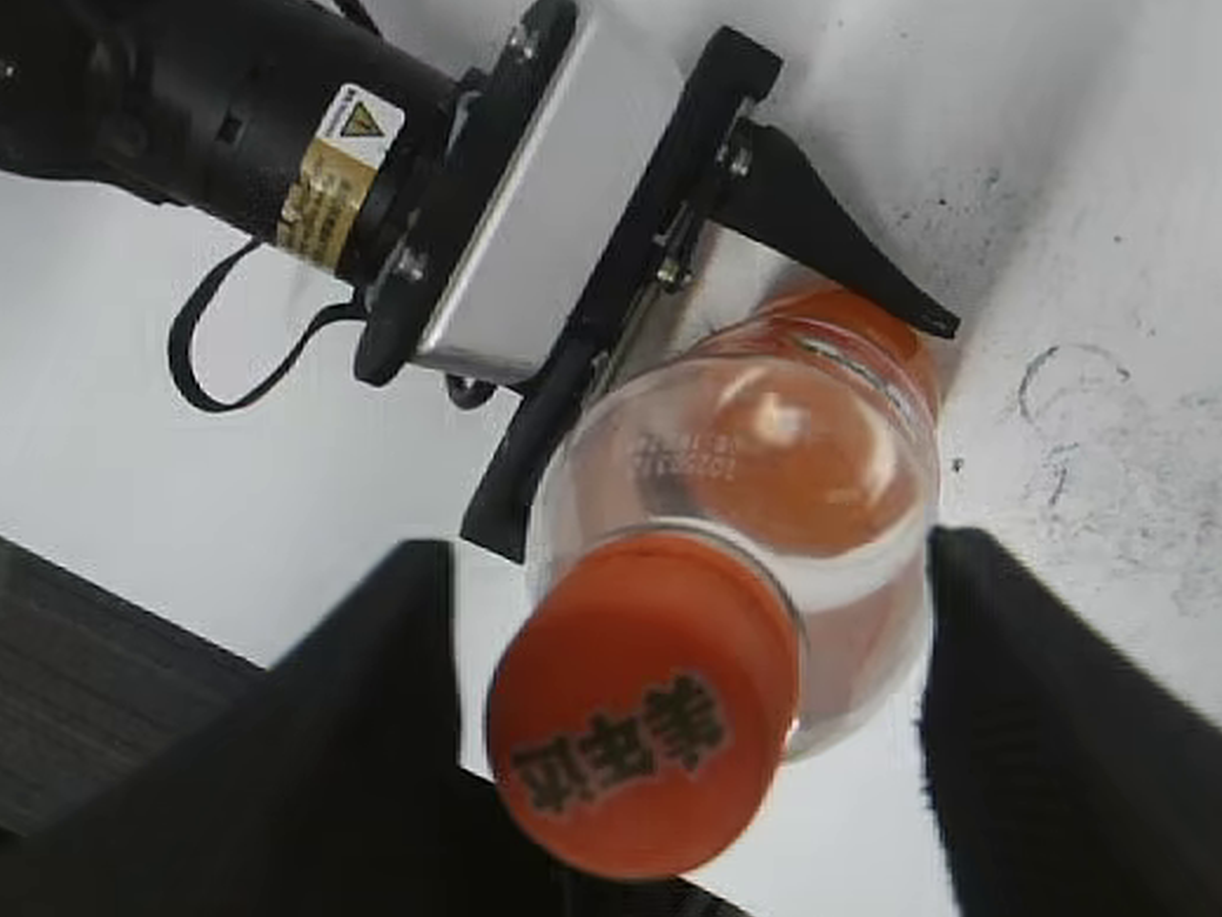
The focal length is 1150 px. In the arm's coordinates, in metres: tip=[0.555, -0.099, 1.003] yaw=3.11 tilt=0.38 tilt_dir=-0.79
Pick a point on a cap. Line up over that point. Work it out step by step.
Cap: pixel (642, 706)
Where the gripper would land: (692, 627)
Offset right in the picture ~ 0.000 m
Offset up in the picture ~ -0.001 m
Picture right, in the arm's axes = (cos(yaw), sin(yaw)) = (cos(3.11), sin(3.11)) = (-1.000, 0.032)
Picture up, in the arm's axes = (-sin(yaw), cos(yaw)) = (-0.032, -1.000)
Move = offset right * picture right + offset up * picture up = 0.000 * (-1.000, 0.032) + (-0.001) * (-0.032, -1.000) = (0.000, 0.001) m
Target = tip + move = (0.555, -0.099) + (0.000, 0.001) = (0.555, -0.098) m
Distance to move = sqrt(0.000**2 + 0.001**2) = 0.001 m
Lined up before the move (within 0.02 m)? 0.001 < 0.02, so yes
